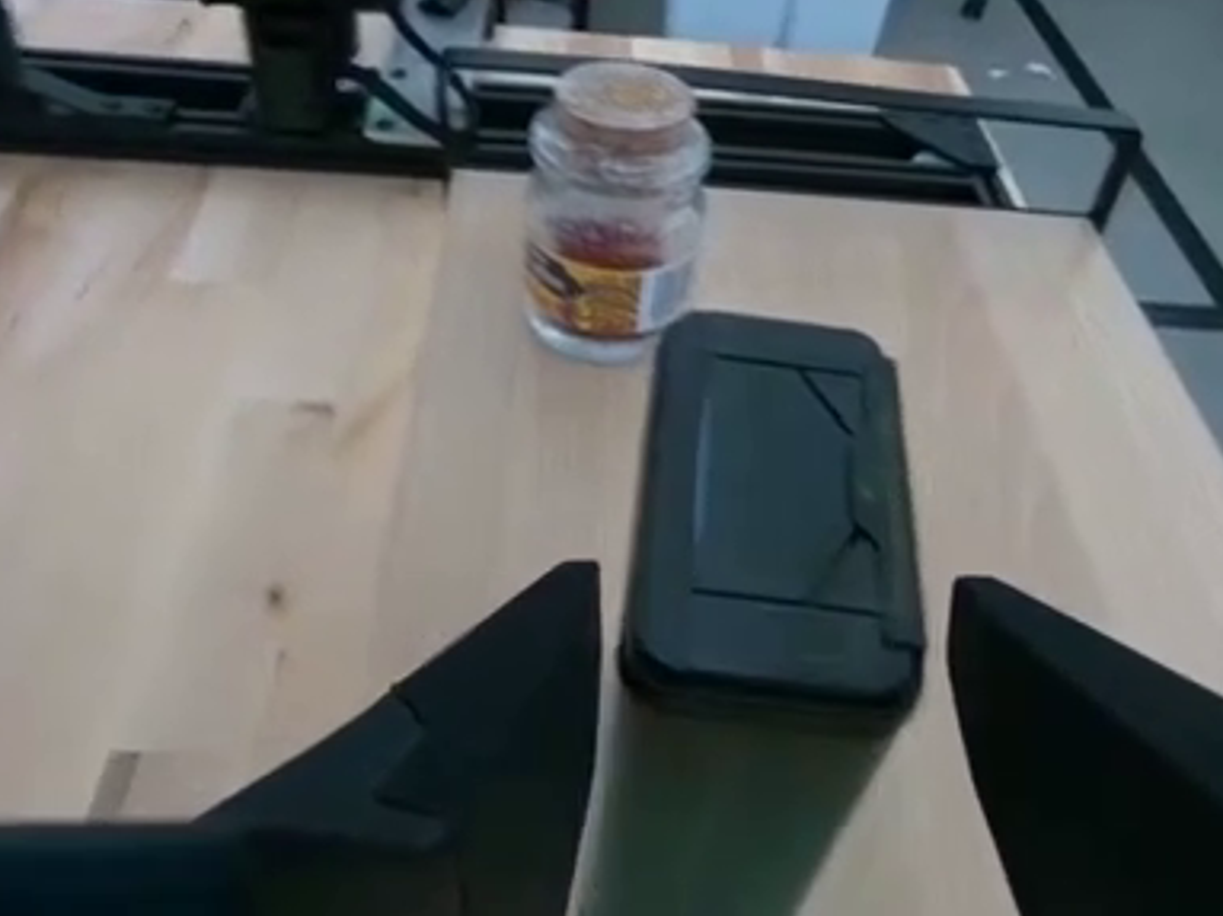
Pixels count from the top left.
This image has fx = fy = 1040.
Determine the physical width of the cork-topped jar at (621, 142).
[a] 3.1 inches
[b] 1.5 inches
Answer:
[b]
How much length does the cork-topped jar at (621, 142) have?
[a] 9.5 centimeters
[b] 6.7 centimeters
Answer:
[b]
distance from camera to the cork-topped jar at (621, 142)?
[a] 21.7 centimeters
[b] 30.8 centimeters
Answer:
[a]
